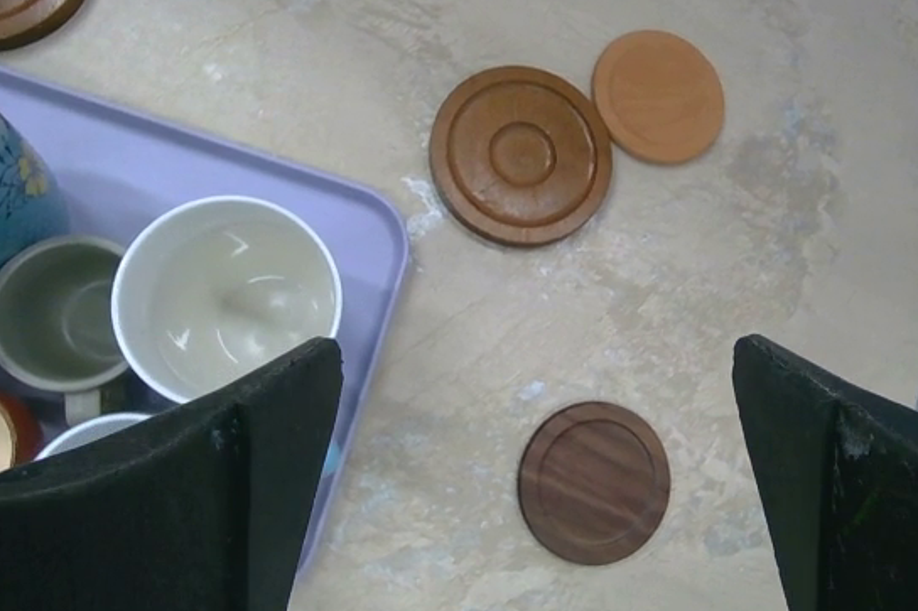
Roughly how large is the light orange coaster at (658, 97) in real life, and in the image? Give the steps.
Physical size ≈ 9.1 cm
Edge pixels: (628, 34), (690, 159)
Apparent size = √((690 - 628)² + (159 - 34)²) = 140 px
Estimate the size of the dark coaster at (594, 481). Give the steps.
Physical size ≈ 8.9 cm
Edge pixels: (594, 402), (594, 564)
Apparent size = 564 - 402 = 162 px
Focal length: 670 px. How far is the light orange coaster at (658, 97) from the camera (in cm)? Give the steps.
Distance = focal length × physical size / apparent size = 670 × 9.1 / 140 = 43.5 cm
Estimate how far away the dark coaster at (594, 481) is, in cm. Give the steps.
Distance = focal length × physical size / apparent size = 670 × 8.9 / 162 = 36.8 cm
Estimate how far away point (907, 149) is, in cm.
47.4
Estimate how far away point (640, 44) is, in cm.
42.8
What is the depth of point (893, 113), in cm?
47.6
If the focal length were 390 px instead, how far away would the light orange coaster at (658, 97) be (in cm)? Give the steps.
Distance = focal length × physical size / apparent size = 390 × 9.1 / 140 = 25.4 cm
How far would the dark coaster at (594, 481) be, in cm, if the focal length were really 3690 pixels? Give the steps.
Distance = focal length × physical size / apparent size = 3690 × 8.9 / 162 = 202.7 cm
